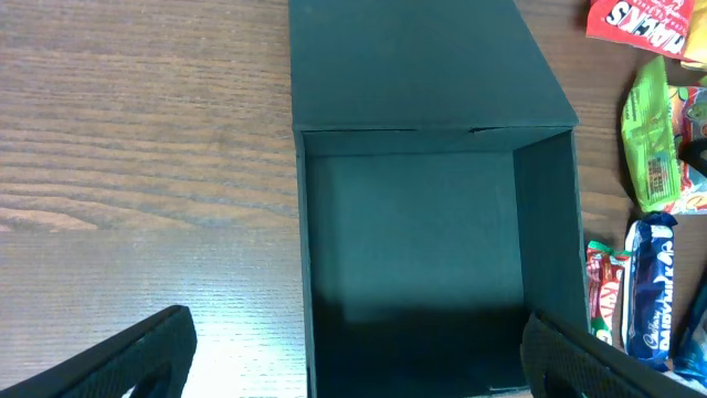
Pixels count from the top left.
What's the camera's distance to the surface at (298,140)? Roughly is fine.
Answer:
227 mm
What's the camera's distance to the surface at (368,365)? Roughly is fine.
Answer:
303 mm
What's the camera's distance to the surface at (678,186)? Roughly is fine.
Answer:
313 mm
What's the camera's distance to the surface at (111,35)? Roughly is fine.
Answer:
290 mm
